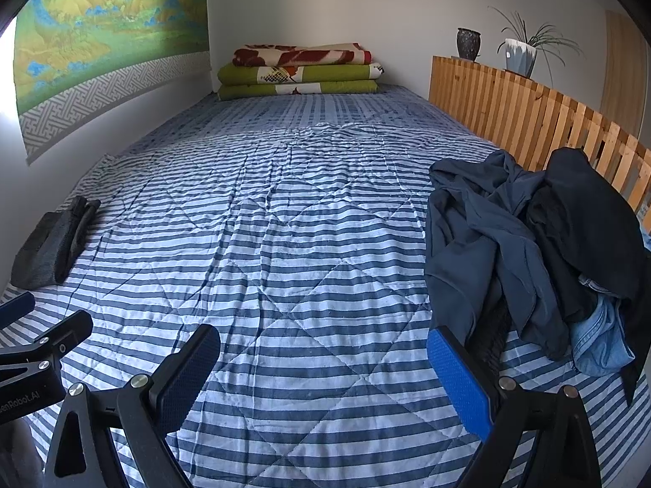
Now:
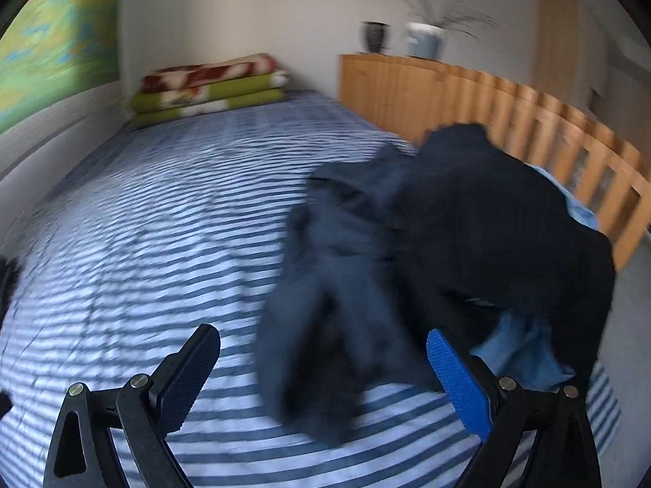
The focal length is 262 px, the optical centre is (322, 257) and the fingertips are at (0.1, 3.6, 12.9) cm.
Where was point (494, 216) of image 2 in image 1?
[604, 224]
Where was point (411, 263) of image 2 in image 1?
[552, 249]
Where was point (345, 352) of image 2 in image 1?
[507, 309]
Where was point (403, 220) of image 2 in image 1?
[542, 216]
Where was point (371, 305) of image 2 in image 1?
[534, 274]
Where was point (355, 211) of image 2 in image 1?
[496, 203]
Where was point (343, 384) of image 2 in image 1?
[495, 341]
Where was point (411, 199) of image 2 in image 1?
[551, 201]
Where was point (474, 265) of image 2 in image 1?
[592, 256]
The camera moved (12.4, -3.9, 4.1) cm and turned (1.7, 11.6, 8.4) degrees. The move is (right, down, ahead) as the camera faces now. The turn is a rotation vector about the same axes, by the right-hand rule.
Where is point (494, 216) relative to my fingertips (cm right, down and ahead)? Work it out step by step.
Match in image 1: (604, 224)
Lens distortion: too large to triangulate
Depth ≈ 15.5 cm
Right of the camera ≈ 12.2 cm
Down from the camera ≈ -2.9 cm
Offset = (right, down, depth) − fingertips = (12.2, -2.9, 15.5) − (0.1, 3.6, 12.9) = (12.1, -6.5, 2.6) cm
Between the fingers? no
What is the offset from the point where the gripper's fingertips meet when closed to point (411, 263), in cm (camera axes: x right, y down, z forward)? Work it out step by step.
Match in image 1: (552, 249)
Lens distortion: too large to triangulate
Depth ≈ 20.3 cm
Right of the camera ≈ 7.2 cm
Down from the camera ≈ 0.5 cm
Offset = (right, down, depth) − fingertips = (7.2, 0.5, 20.3) − (0.1, 3.6, 12.9) = (7.1, -3.1, 7.4) cm
Between the fingers? no
